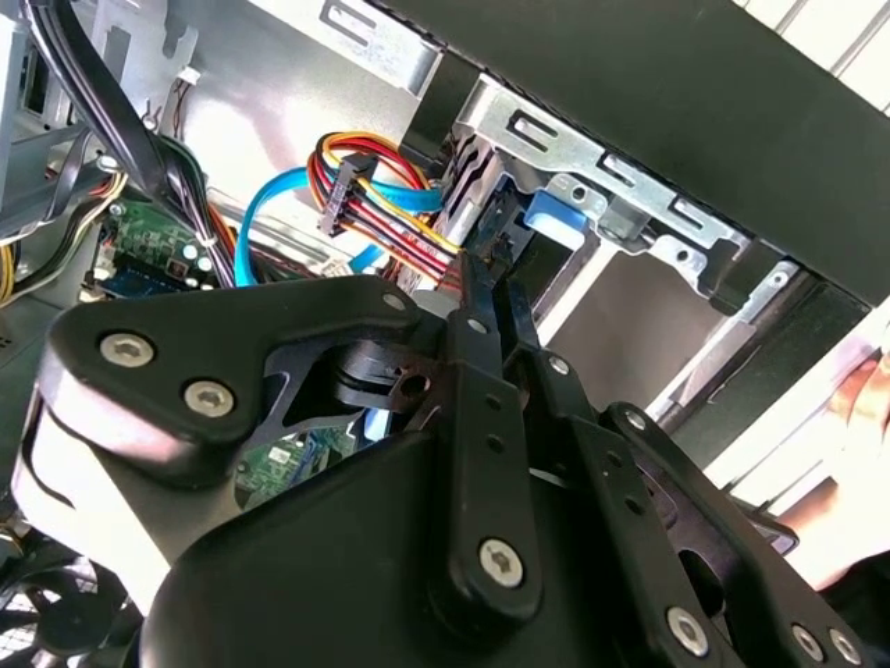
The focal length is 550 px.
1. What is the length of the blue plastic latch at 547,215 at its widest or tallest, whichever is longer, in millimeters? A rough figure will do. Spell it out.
seventeen millimetres
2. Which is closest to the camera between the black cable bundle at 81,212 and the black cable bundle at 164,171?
the black cable bundle at 164,171
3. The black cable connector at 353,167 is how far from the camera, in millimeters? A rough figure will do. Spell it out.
one hundred fifty-three millimetres
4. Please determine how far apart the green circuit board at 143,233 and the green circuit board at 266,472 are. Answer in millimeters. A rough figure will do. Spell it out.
one hundred eighty-three millimetres
